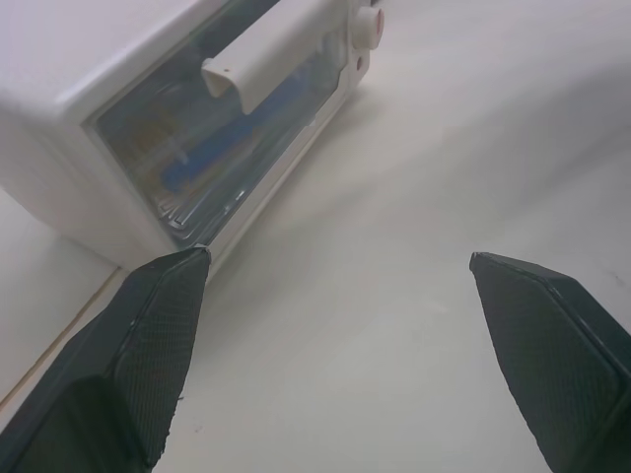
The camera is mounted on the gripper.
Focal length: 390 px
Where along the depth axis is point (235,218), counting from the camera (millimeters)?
274
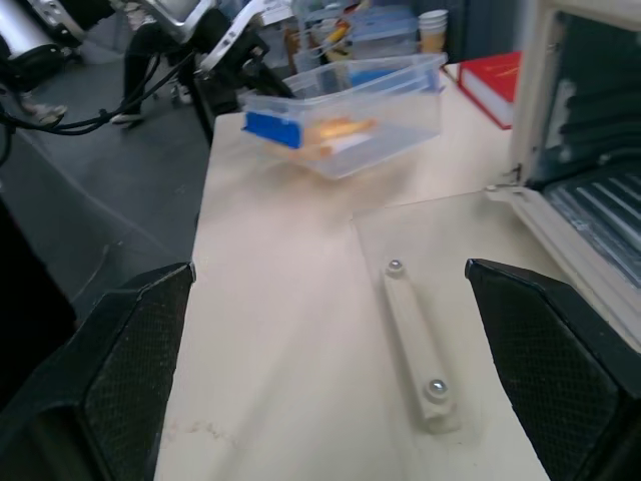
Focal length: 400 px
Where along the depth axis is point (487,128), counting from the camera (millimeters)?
494
